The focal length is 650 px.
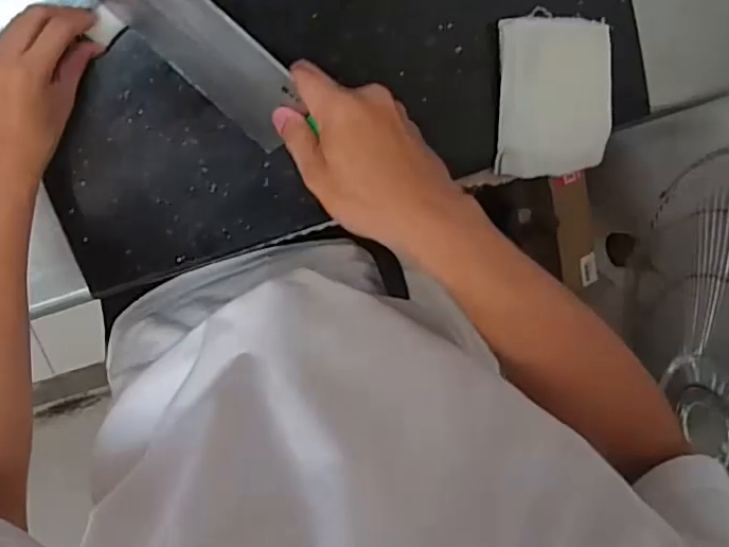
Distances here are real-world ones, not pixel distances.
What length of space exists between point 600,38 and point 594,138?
9.2 cm

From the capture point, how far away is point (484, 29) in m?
0.52

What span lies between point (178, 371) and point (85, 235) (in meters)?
0.17

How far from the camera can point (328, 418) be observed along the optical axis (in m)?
0.31

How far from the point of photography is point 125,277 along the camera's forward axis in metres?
0.53

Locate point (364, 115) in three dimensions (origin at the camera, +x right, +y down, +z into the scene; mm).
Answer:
(2, -93, 380)

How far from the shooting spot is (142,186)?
1.628 ft

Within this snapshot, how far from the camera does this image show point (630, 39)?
0.55 metres

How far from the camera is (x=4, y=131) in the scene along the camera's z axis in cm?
38.1

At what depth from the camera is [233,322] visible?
0.43 metres

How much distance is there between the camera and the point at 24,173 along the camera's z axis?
394mm

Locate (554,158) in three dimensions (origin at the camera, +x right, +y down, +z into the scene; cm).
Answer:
(17.6, -10.1, 56.9)

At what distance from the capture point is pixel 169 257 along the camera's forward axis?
52.8 centimetres

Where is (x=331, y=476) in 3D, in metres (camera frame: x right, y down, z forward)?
(-0.012, 0.089, 0.276)

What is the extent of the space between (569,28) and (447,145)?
0.497 ft
